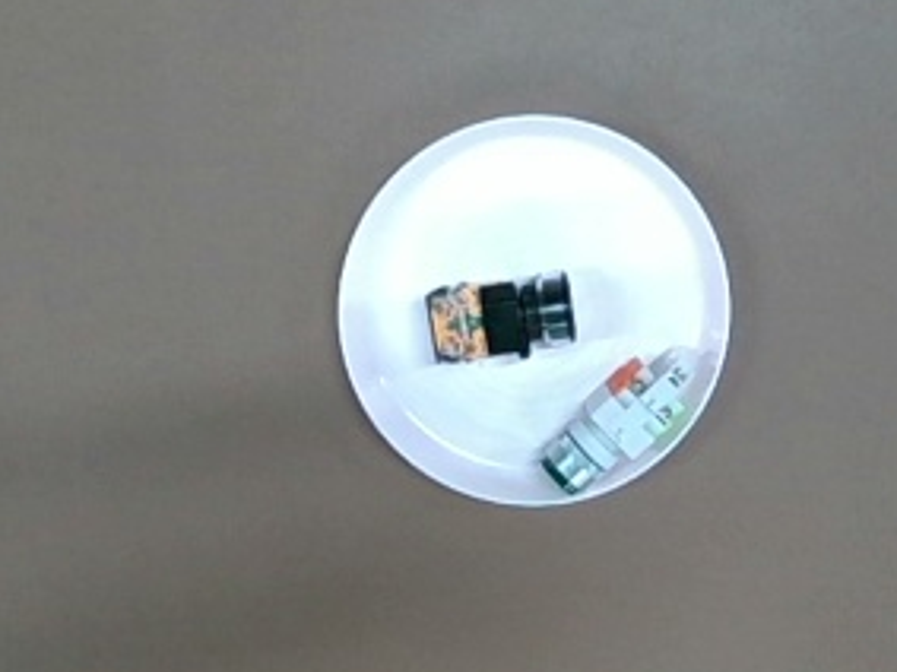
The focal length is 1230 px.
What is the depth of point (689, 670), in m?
0.629
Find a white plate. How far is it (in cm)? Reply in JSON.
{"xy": [521, 194], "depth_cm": 58.1}
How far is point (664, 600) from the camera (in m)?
0.622
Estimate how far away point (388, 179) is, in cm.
58.6
